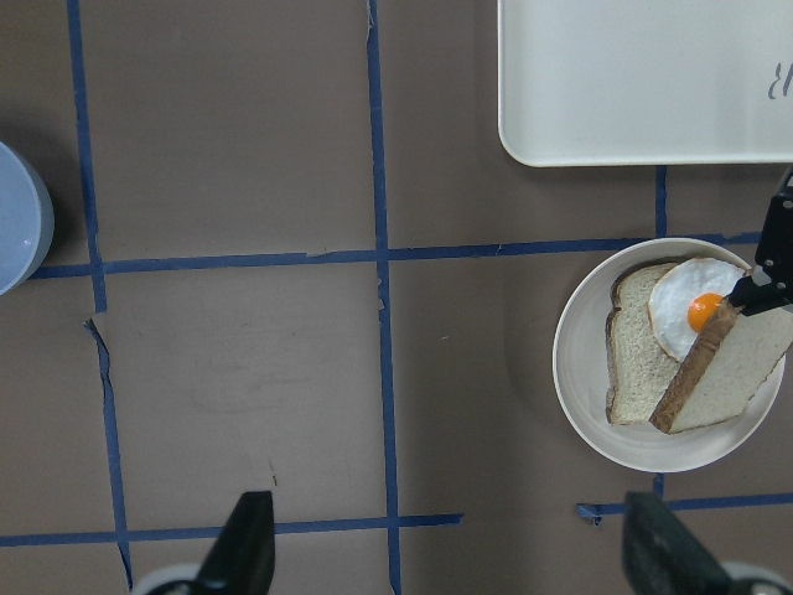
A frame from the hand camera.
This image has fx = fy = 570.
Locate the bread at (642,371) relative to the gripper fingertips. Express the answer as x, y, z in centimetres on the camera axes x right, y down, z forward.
19.3, 0.3, 32.6
